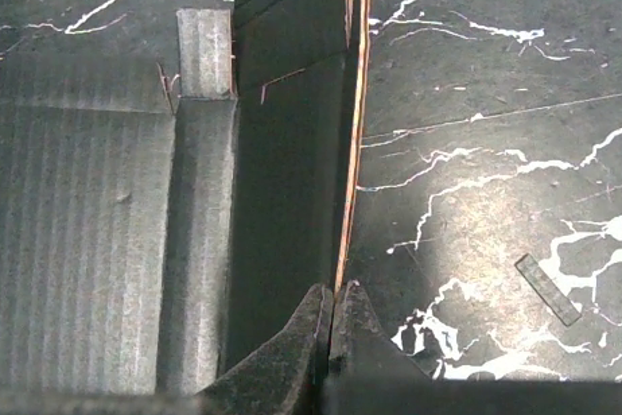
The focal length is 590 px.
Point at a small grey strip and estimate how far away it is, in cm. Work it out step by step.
Pixel: (529, 268)
Edges: (521, 258), (574, 321)
Span in pixels = sqrt((574 - 521)^2 + (321 - 258)^2) = 82 px
Actual span ≈ 3.0 cm
Distance = focal length * actual span / span in pixels = 590 * 3.0 / 82 = 21.6 cm
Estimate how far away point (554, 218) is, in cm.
21.5
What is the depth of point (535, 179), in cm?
21.6
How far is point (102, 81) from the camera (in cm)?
23.2
